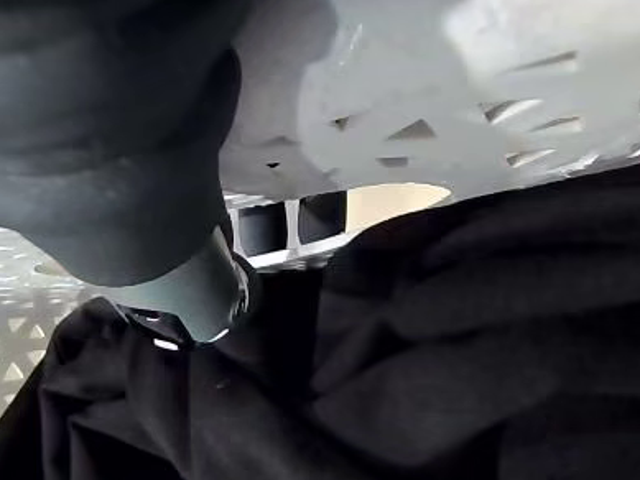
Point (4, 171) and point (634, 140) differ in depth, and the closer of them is point (4, 171).
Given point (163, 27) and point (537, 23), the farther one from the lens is point (537, 23).
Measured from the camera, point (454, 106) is three inches away.
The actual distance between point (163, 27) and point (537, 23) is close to two inches.
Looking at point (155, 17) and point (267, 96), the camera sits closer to point (155, 17).
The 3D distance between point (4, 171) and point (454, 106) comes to three inches.
